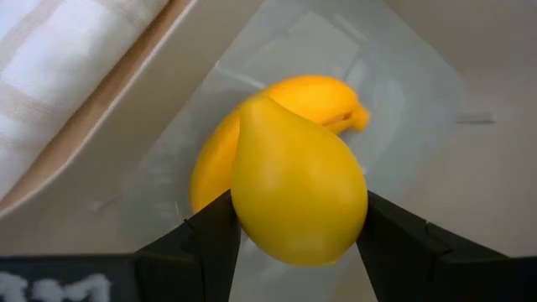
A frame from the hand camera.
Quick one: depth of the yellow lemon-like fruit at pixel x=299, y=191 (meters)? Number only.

0.073

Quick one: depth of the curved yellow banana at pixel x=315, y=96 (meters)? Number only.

0.111

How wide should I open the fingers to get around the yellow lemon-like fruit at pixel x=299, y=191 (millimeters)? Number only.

43

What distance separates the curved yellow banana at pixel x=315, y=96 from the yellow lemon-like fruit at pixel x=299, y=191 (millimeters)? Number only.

52

